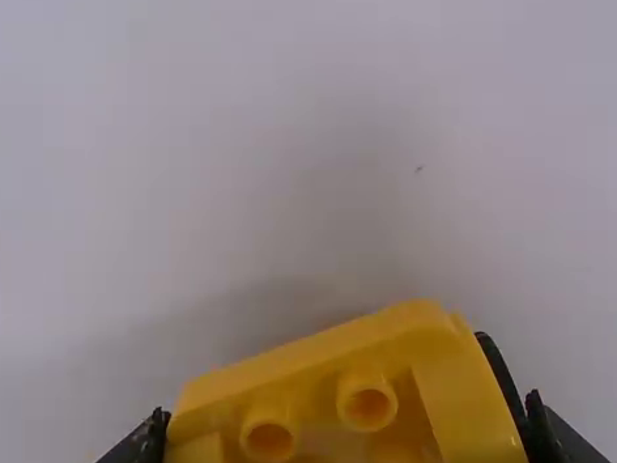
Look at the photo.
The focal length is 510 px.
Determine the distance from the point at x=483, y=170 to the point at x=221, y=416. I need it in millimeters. 72 millimeters
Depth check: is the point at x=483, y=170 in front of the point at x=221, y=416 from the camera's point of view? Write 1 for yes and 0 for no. 0
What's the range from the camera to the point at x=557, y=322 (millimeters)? 112 millimeters
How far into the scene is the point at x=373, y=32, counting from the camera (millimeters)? 106 millimeters
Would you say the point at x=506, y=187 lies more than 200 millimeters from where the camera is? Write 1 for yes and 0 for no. 0
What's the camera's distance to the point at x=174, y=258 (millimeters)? 116 millimeters
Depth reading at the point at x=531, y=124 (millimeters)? 106 millimeters
